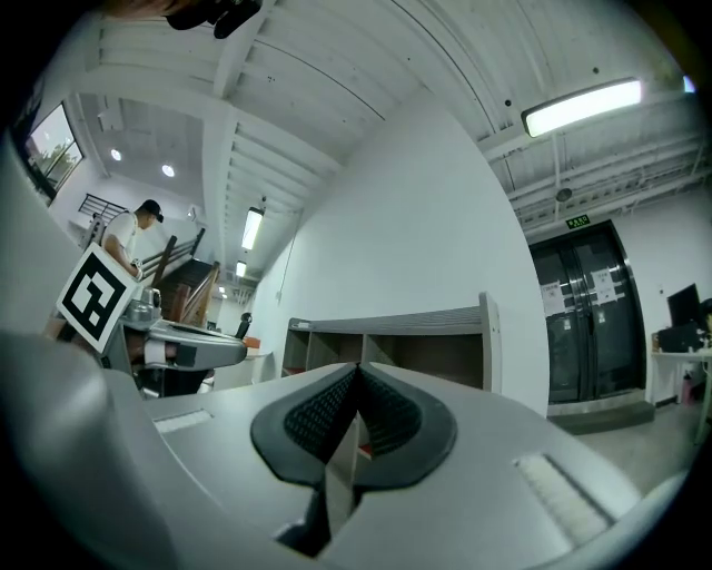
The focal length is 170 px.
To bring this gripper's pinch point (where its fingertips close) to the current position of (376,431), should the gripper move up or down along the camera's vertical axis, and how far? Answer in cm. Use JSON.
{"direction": "down", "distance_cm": 3.9}

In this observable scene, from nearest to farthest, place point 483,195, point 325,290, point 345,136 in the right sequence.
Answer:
point 483,195 < point 325,290 < point 345,136

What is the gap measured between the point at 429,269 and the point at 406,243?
0.14 metres

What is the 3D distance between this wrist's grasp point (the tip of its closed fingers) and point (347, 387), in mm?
19

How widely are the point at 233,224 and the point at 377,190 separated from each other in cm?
297.3

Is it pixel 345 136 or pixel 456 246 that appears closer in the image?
pixel 456 246

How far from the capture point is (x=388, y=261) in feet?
1.85

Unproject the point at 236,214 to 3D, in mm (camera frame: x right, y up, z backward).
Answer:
(-2016, 1081, -2273)

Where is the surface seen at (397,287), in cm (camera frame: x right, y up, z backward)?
(11.4, -2.2, -50.0)

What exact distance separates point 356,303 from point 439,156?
0.64 metres

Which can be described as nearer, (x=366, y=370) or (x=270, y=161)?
(x=366, y=370)

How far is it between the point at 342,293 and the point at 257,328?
2.41m

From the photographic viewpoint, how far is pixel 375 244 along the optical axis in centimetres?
65.2

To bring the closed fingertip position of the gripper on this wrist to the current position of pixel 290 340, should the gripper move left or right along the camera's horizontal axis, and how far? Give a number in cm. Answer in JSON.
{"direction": "left", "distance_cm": 34.8}

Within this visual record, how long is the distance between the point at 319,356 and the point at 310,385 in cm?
56.8

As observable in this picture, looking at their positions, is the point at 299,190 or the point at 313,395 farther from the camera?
the point at 299,190

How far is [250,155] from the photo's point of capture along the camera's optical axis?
139.7 cm

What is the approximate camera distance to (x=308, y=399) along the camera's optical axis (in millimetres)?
65

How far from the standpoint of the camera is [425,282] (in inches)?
16.90

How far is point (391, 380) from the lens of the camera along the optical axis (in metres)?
0.08

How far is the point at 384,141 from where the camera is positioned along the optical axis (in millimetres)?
885

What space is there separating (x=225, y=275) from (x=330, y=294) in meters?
4.98

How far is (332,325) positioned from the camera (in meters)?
0.68

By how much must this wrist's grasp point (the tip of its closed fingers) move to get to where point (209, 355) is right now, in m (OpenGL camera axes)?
(-0.127, -0.014, -0.006)

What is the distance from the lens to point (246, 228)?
6.684 ft

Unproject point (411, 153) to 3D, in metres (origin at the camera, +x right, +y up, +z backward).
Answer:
(0.232, 0.580, -0.639)

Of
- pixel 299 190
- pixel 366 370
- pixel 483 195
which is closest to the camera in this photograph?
pixel 366 370
